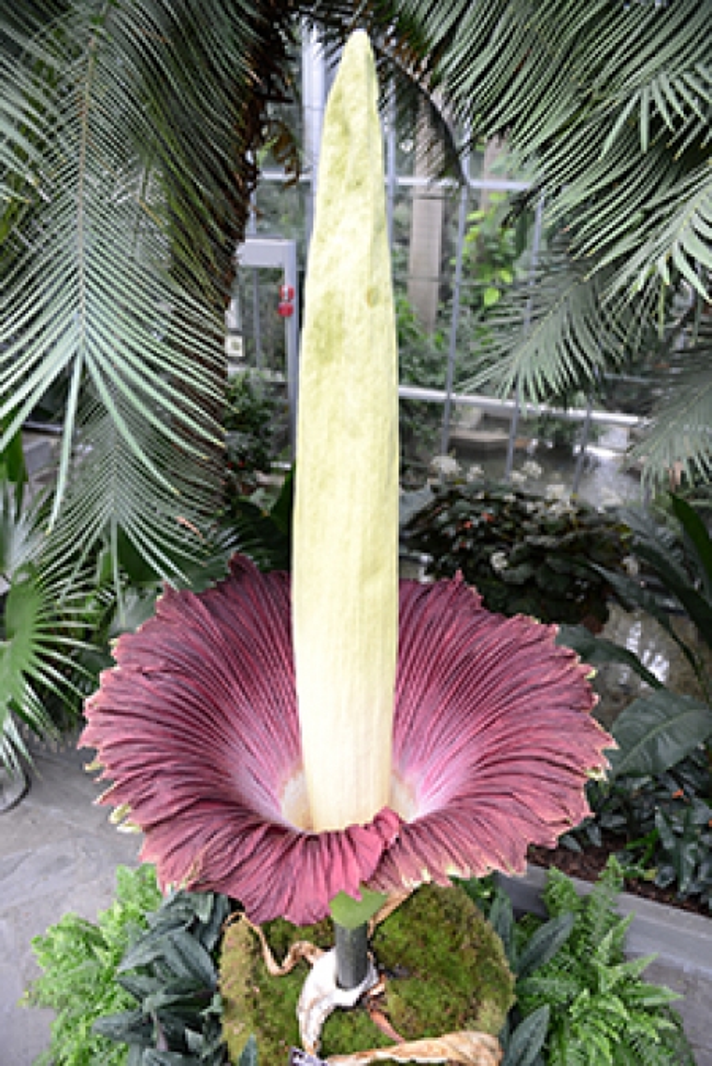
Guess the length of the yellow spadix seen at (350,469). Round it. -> 4 feet.
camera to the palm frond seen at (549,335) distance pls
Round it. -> 10 feet.
